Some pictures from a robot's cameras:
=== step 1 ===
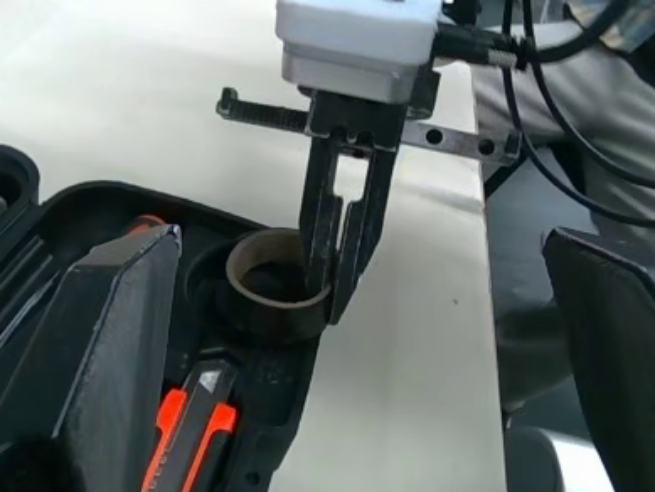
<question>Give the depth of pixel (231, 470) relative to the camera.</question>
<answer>231 millimetres</answer>
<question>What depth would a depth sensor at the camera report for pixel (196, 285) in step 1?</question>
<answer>292 millimetres</answer>
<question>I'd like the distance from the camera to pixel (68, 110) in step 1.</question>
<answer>403 millimetres</answer>
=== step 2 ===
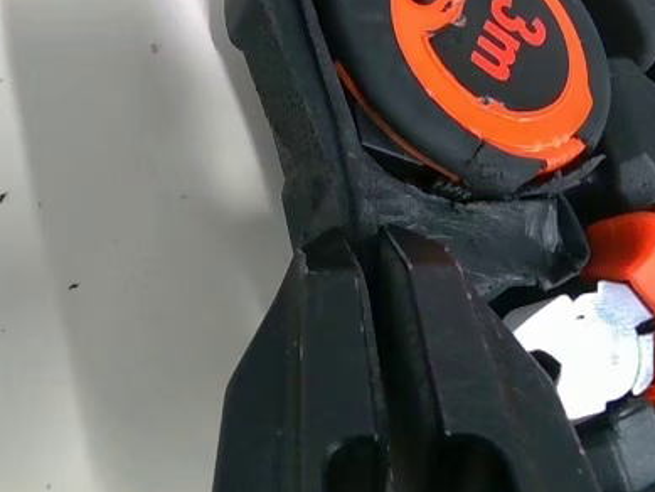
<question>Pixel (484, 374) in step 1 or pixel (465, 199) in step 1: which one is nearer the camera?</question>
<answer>pixel (484, 374) in step 1</answer>
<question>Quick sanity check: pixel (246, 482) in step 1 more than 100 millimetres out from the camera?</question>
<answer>yes</answer>
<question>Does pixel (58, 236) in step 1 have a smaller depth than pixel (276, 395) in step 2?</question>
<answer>no</answer>
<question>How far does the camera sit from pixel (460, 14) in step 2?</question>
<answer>111 millimetres</answer>
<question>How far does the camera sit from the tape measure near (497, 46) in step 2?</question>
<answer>113 millimetres</answer>
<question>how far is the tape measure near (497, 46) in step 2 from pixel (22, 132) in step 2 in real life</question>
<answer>82 millimetres</answer>
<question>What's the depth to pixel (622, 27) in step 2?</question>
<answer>137 millimetres</answer>
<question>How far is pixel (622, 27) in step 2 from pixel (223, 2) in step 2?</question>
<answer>82 millimetres</answer>
